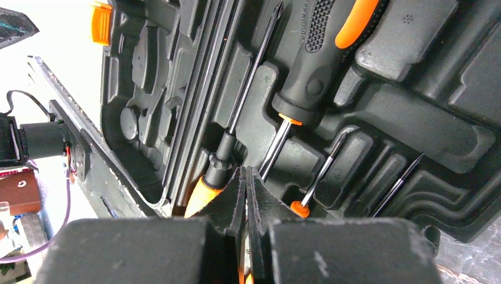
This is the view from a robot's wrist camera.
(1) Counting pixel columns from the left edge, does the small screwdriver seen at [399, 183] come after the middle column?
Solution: yes
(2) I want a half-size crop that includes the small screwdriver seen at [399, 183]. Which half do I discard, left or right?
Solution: left
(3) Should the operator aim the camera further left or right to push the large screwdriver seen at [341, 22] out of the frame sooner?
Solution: left
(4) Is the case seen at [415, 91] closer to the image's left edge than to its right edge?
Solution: no
